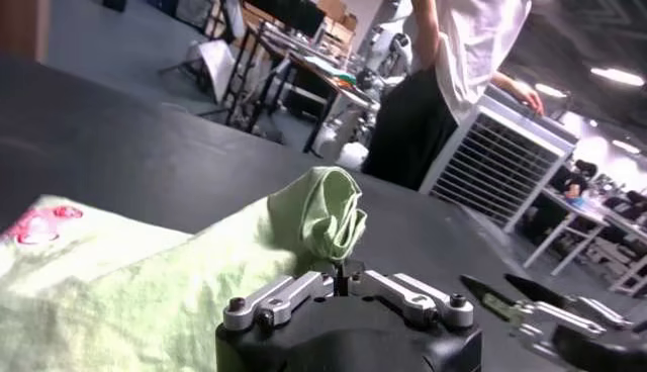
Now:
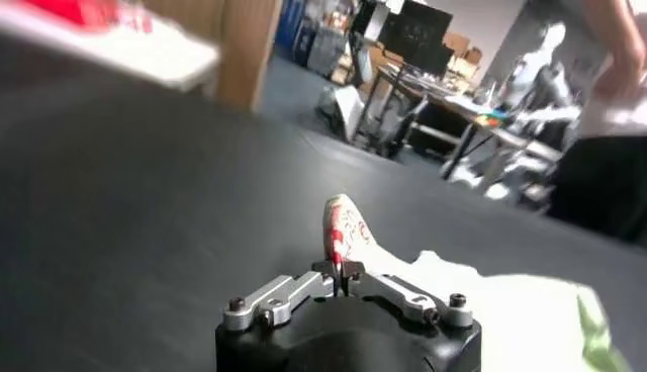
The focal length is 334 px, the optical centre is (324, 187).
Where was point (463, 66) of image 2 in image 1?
[340, 31]
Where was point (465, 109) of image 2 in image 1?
[321, 70]
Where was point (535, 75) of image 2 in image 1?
[389, 42]
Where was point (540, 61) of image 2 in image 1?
[394, 29]
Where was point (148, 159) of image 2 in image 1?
out of view
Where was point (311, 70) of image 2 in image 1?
[182, 20]
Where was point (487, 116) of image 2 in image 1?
[340, 77]
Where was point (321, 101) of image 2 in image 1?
[189, 56]
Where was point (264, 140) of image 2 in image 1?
out of view
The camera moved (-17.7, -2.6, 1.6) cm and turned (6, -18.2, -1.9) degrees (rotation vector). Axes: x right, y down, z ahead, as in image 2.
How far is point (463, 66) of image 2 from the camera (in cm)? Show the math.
Same point in image 1: (340, 31)
Lens distortion: small
Corrected for the turn = (340, 31) rotated by (-6, 18.2, 1.9) degrees = (454, 65)
Disparity in x = 454 − 463 = -9 px, too small to triangulate
Estimated depth ≈ 665.4 cm
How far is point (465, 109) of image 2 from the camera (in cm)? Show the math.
Same point in image 1: (321, 70)
Lens distortion: small
Corrected for the turn = (321, 70) rotated by (-6, 18.2, 1.9) degrees = (432, 105)
Disparity in x = 432 − 465 = -33 px
Pixels from centre = 432 − 324 = 108 px
Depth = (focal length × move right − pixels from centre × move ahead) ÷ disparity = (334 × (-17.7) − 108 × 1.6) ÷ (-33) = (-5911.8 − 172.8) ÷ (-33) = -6084.6 ÷ (-33) = 184.4 cm
